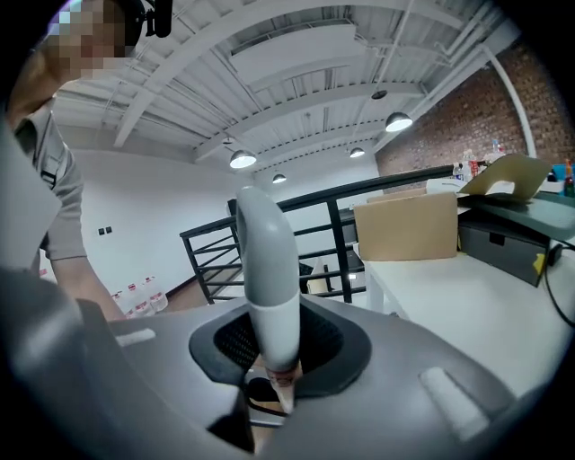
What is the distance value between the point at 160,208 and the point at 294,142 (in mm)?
4025

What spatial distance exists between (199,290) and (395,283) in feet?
8.35

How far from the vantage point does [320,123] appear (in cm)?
314.1

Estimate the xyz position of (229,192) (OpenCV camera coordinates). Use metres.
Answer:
(-1.749, -1.098, 4.069)

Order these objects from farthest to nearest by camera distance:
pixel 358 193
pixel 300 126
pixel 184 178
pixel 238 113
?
1. pixel 300 126
2. pixel 184 178
3. pixel 238 113
4. pixel 358 193

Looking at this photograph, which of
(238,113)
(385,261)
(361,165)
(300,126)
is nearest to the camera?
(385,261)

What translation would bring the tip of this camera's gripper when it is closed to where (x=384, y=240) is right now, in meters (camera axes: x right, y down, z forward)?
(0.234, -0.023, 0.161)

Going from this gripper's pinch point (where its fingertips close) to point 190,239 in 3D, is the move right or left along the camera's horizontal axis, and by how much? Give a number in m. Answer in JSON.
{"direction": "left", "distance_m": 1.998}

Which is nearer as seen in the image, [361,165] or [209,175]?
[209,175]

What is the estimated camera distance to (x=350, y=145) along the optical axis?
4781mm

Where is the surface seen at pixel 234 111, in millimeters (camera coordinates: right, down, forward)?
(-969, -2211, 2048)

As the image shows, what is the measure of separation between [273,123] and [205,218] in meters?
2.72

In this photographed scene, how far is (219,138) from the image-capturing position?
2.55 metres

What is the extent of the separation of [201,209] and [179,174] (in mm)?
954

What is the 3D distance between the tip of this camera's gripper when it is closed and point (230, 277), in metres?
1.94

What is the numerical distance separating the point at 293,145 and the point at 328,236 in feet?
12.73

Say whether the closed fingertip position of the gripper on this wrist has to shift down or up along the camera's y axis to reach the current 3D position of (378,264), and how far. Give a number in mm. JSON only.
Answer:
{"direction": "down", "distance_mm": 35}

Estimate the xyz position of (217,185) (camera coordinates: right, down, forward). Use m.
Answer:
(-1.928, -1.206, 3.604)

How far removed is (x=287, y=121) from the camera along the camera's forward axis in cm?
281.2

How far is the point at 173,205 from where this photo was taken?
7.427ft

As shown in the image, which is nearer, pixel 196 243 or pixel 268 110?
pixel 268 110

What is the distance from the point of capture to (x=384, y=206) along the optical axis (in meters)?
0.25

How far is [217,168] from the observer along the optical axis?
366.3 cm

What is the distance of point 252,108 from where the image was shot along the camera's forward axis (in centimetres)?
209.4

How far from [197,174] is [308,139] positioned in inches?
133.41

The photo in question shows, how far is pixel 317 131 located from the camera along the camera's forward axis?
3567 mm

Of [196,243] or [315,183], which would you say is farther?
[315,183]
